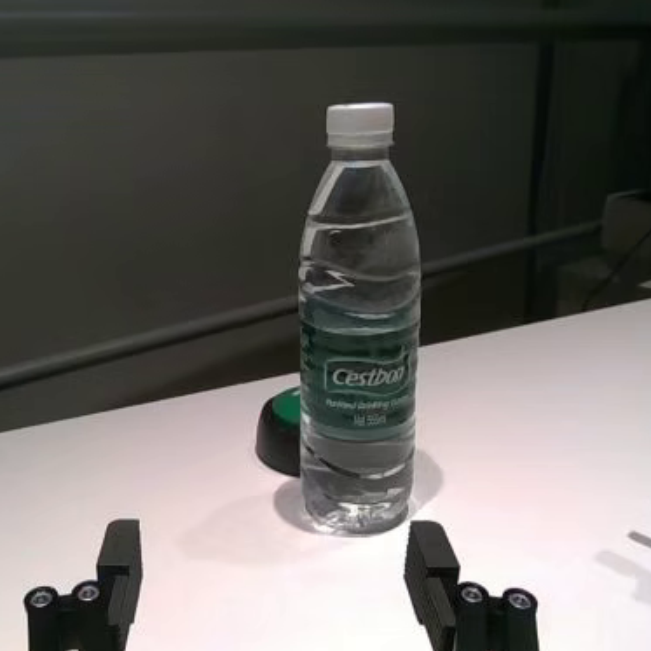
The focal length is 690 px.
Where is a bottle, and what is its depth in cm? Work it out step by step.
Location: (358, 330)
Endpoints: (359, 105), (359, 533)
Span in the image = 533 - 105 = 428 px
Real span ≈ 22.5 cm
Depth = focal length * real span / span in the image = 690 * 22.5 / 428 = 36.3 cm
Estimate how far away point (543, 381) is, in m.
0.57
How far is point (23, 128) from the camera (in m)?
0.86
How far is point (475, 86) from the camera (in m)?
1.22
